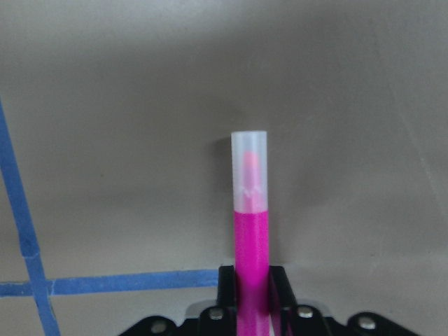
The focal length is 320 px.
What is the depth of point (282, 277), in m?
0.144
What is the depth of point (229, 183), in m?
0.162
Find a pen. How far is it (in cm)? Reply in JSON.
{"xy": [249, 162], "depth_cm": 14.3}
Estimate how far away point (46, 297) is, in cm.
18.7
